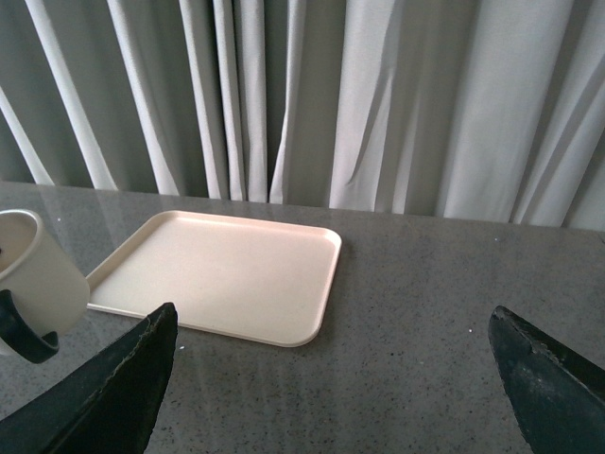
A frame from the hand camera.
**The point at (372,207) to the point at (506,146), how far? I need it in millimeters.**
215 mm

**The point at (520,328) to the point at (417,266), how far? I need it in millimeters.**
446 mm

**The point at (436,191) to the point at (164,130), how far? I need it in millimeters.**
470 mm

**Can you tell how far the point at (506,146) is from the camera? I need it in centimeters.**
52.5 cm

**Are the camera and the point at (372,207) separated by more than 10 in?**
Yes

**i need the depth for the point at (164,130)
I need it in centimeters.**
63.9 cm

